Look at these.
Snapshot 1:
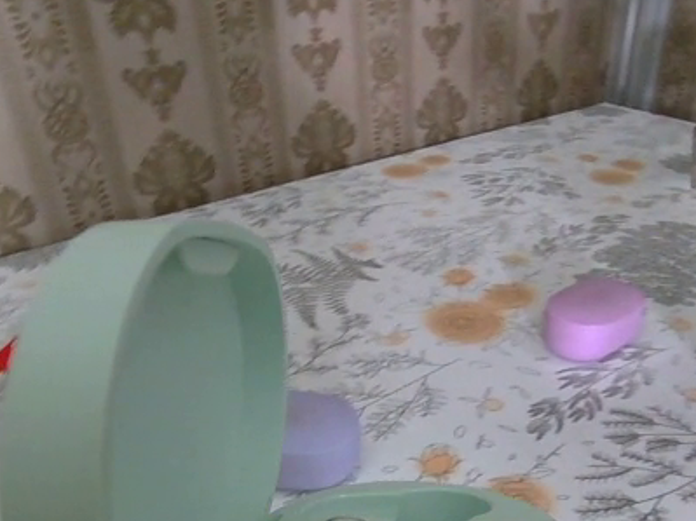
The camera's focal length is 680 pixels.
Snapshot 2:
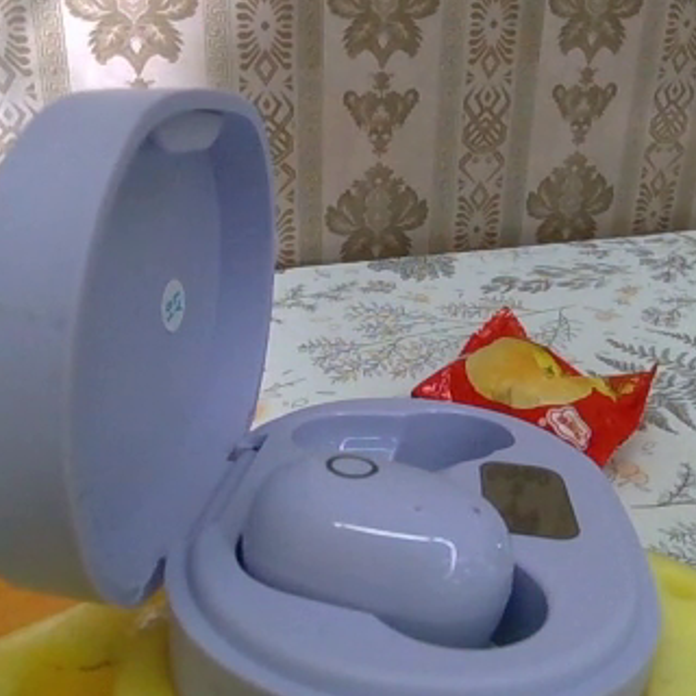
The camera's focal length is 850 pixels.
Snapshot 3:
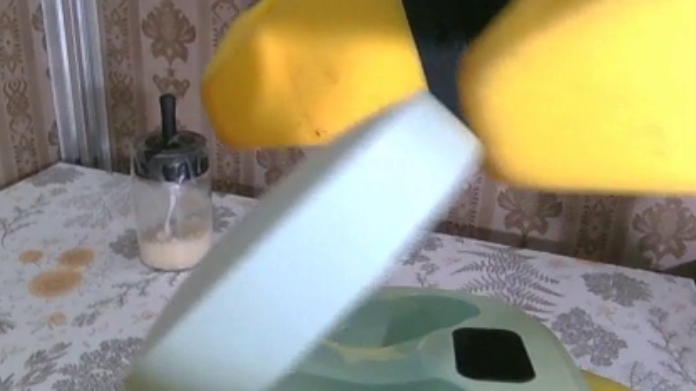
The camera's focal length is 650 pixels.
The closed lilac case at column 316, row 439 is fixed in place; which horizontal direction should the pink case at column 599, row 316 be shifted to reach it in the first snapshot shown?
Left
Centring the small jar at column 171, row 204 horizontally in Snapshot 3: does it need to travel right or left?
Right
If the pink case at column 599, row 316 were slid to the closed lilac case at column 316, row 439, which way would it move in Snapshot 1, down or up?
Down
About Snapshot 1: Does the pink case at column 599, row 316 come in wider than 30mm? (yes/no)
Yes
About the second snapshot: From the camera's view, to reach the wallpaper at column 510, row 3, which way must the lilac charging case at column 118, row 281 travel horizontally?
Right
